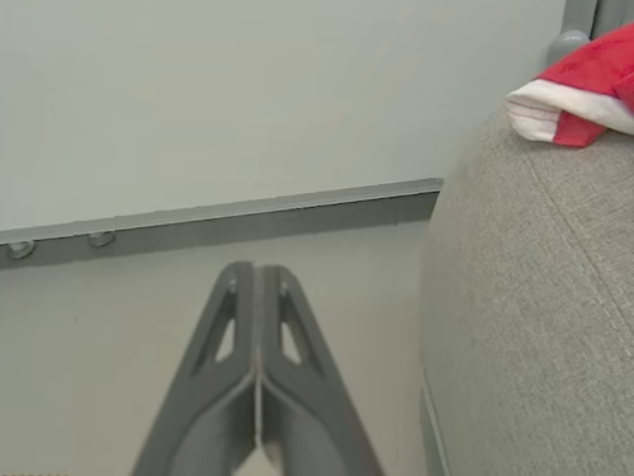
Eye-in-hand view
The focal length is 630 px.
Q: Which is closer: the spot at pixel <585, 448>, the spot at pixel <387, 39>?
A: the spot at pixel <585, 448>
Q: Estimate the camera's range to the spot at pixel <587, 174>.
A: approx. 12.2 inches
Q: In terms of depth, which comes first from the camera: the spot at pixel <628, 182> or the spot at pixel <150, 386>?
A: the spot at pixel <628, 182>
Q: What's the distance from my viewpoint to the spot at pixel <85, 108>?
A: approx. 24.6 inches
